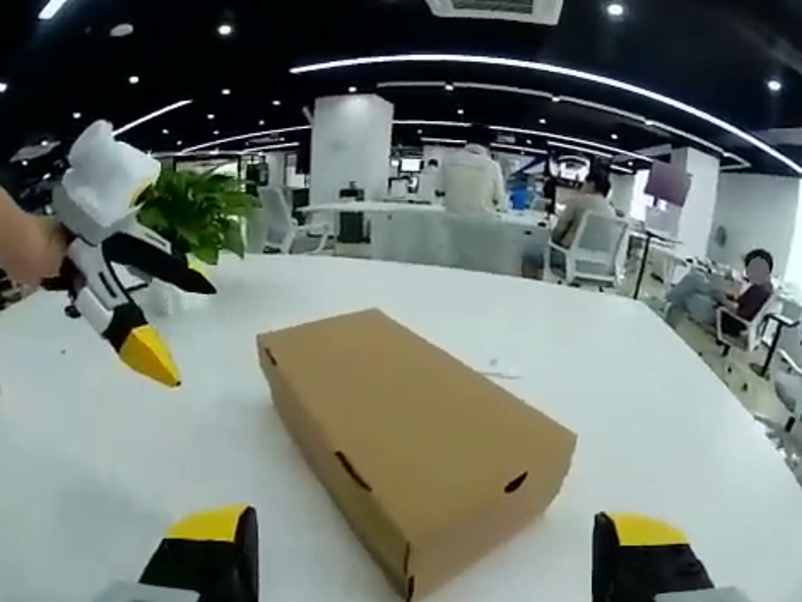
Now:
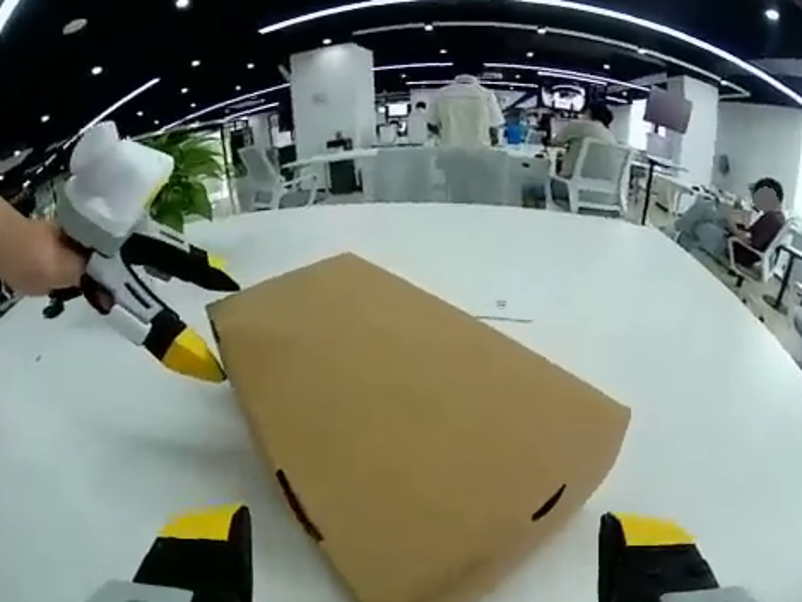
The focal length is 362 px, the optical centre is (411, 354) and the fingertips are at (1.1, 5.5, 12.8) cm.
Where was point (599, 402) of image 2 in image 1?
[552, 428]
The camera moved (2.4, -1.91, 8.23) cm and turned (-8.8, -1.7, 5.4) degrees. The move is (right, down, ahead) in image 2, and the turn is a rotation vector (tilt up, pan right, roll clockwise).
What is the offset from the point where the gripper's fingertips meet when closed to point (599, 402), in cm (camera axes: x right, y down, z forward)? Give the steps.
In image 1: (552, 428)
Lens distortion: significant, but it mostly cancels in the depth
Without the rotation = (552, 428) rotated by (8.8, 1.7, -5.4) degrees = (566, 358)
Shift in y = 358 - 402 = -44 px
Pixels from centre = 358 - 354 = 4 px
Depth = (focal length × move down - pixels from centre × move ahead) / shift = (362 × (-1.91) - 4 × 8.23) / (-44) = (-691.42 - 32.92) / (-44) = -724.34 / (-44) = 16.5 cm
Right of the camera ≈ 9.5 cm
Down from the camera ≈ 2.4 cm
From the fingertips = (right, down, depth) - fingertips = (9.5, 2.4, 16.5) - (1.1, 5.5, 12.8) = (8.4, -3.1, 3.7) cm
Between the fingers? no
